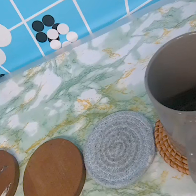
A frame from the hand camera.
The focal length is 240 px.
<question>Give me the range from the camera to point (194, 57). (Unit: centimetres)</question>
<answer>It's 25 cm away.</answer>
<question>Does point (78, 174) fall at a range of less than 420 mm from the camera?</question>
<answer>Yep</answer>
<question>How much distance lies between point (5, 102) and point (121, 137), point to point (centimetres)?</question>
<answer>Somewhere around 29 cm.</answer>
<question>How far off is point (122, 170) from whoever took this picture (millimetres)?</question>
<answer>Point (122, 170) sits about 314 mm away.</answer>
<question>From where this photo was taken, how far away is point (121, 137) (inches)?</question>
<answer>It's 13 in away.</answer>
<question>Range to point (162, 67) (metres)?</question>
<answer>Roughly 0.25 m from the viewpoint.</answer>
